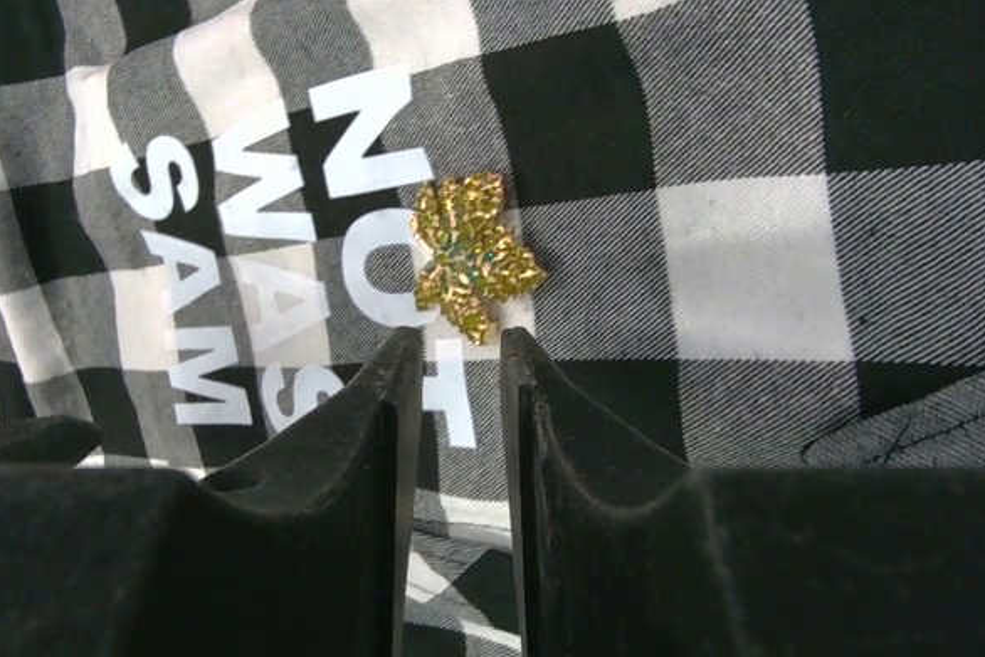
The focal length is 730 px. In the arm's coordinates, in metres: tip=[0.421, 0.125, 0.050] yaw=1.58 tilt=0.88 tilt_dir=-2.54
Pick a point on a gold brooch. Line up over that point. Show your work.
Gold brooch: at (481, 271)
Going straight down, the gripper lands at: (537, 306)
Error right in the image ≈ -0.014 m
Error up in the image ≈ 0.007 m
Image right, in the arm's axes = (cos(yaw), sin(yaw)) = (cos(1.58), sin(1.58)) = (-0.009, 1.000)
Image up, in the arm's axes = (-sin(yaw), cos(yaw)) = (-1.000, -0.009)
Move = error right × image right + error up × image up = -0.014 × (-0.009, 1.000) + 0.007 × (-1.000, -0.009) = (-0.007, -0.014) m
New position = tip + move = (0.421, 0.125) + (-0.007, -0.014) = (0.414, 0.111) m
Distance to move = √((-0.007)² + (-0.014)²) = 0.016 m
Lined up to begin with (within 0.02 m)? 0.016 < 0.02, so yes
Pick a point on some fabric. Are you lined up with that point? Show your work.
Fabric: at (792, 64)
Going straight down, the gripper lands at: (537, 306)
Error right in the image ≈ 0.054 m
Error up in the image ≈ 0.055 m
Image right, in the arm's axes = (cos(yaw), sin(yaw)) = (cos(1.58), sin(1.58)) = (-0.009, 1.000)
Image up, in the arm's axes = (-sin(yaw), cos(yaw)) = (-1.000, -0.009)
Move = error right × image right + error up × image up = 0.054 × (-0.009, 1.000) + 0.055 × (-1.000, -0.009) = (-0.055, 0.054) m
New position = tip + move = (0.421, 0.125) + (-0.055, 0.054) = (0.366, 0.179) m
Distance to move = √((-0.055)² + 0.054²) = 0.077 m
Lined up (within 0.02 m)? 0.077 ≥ 0.02, so no
